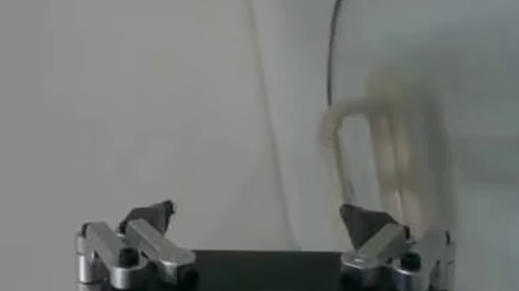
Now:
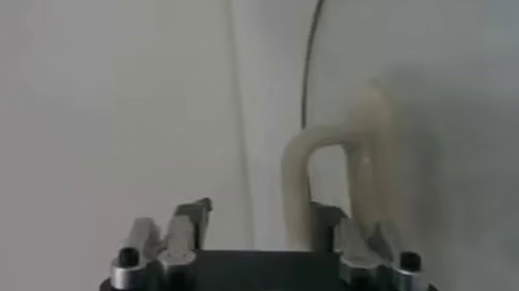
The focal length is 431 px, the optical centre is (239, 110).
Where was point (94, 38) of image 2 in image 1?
[130, 49]
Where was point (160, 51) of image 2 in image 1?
[190, 55]
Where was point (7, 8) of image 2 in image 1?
[52, 29]
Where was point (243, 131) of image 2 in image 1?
[271, 122]
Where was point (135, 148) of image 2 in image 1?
[175, 145]
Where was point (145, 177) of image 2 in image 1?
[185, 170]
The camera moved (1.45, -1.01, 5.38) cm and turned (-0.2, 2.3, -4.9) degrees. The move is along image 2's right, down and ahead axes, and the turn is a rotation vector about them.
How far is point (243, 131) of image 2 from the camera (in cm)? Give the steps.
Match in image 1: (271, 122)
Lens distortion: small
With the camera's turn undone = (271, 122) rotated by (0.2, -2.3, 4.9) degrees = (253, 122)
Disparity in x = 253 - 243 = 10 px
Pixels from centre = 253 - 239 = 14 px
Depth = (focal length * move right - pixels from centre * move ahead) / disparity = (431 * 1.45 - 14 * 5.38) / 10 = (624.95 - 75.32) / 10 = 549.63 / 10 = 55.0 cm
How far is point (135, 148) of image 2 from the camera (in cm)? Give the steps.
Match in image 1: (175, 145)
Lens distortion: small
With the camera's turn undone = (175, 145) rotated by (0.2, -2.3, 4.9) degrees = (155, 137)
Disparity in x = 155 - 135 = 20 px
Pixels from centre = 155 - 239 = -84 px
Depth = (focal length * move right - pixels from centre * move ahead) / disparity = (431 * 1.45 - (-84) * 5.38) / 20 = (624.95 - (-451.92)) / 20 = 1076.87 / 20 = 53.8 cm
